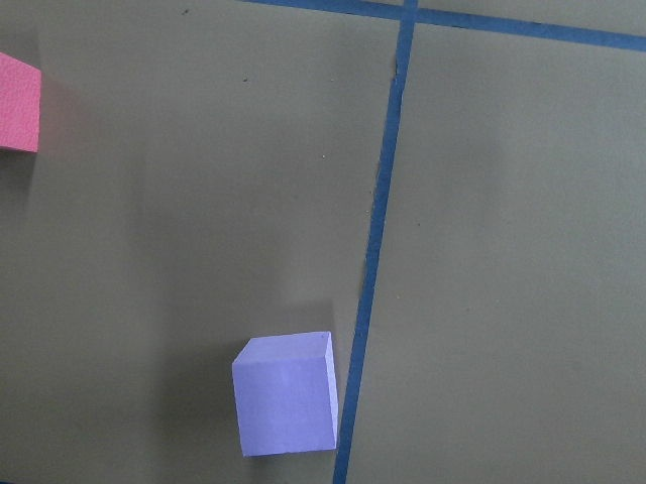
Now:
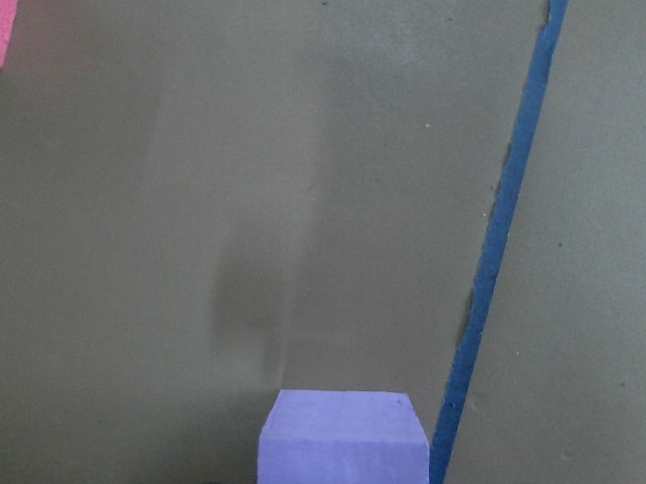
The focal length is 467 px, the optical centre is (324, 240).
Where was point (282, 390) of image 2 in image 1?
[252, 338]
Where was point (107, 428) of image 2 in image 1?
[145, 374]
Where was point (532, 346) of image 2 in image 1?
[407, 291]
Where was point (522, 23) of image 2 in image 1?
[379, 78]
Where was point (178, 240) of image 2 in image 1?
[172, 251]
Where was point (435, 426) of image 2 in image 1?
[351, 348]
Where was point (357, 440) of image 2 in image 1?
[287, 358]
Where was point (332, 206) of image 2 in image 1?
[268, 217]
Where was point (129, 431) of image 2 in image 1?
[160, 374]
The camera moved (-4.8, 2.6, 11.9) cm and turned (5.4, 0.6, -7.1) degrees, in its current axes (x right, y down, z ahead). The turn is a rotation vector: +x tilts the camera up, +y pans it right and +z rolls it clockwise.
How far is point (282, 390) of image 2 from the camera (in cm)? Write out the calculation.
In image 1: (252, 338)
Lens distortion: small
With the camera's turn undone = (252, 338) rotated by (-5.4, -0.6, 7.1) degrees = (231, 375)
Parallax in x = 231 − 282 = -51 px
Pixels from centre = 231 − 324 = -93 px
Depth = (focal length × move right − pixels from centre × move ahead) ÷ parallax = (467 × (-4.8) − (-93) × 11.9) ÷ (-51) = (-2241.6 − (-1106.7)) ÷ (-51) = -1134.9 ÷ (-51) = 22.3 cm
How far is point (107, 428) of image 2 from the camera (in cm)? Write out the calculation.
In image 1: (145, 374)
Lens distortion: small
With the camera's turn undone = (145, 374) rotated by (-5.4, -0.6, 7.1) degrees = (115, 399)
Parallax in y = 399 − 428 = -29 px
Pixels from centre = 399 − 240 = 159 px
Depth = (focal length × move down − pixels from centre × move ahead) ÷ parallax = (467 × 2.6 − 159 × 11.9) ÷ (-29) = (1214.2 − 1892.1) ÷ (-29) = -677.9 ÷ (-29) = 23.4 cm
